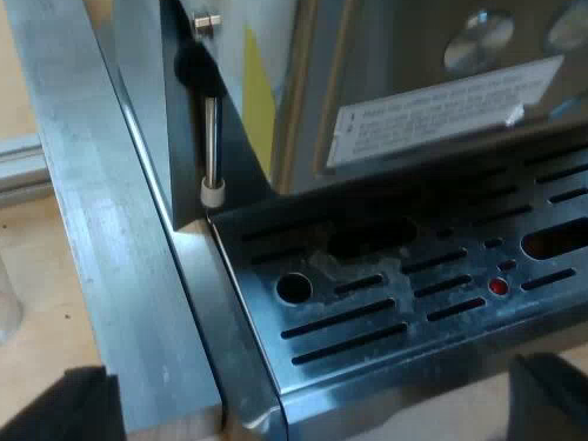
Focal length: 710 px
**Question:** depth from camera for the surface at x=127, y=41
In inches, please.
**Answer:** Depth: 15.9 inches.

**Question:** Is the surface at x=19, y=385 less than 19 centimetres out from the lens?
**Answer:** Nope

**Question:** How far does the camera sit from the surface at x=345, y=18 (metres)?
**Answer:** Estimated at 0.160 metres.

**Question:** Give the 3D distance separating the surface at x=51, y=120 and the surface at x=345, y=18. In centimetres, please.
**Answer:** Roughly 31.9 centimetres.

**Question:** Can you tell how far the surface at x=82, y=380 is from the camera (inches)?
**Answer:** I'd estimate 4.2 inches.

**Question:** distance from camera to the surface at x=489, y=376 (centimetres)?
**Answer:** The depth is 40.6 centimetres.

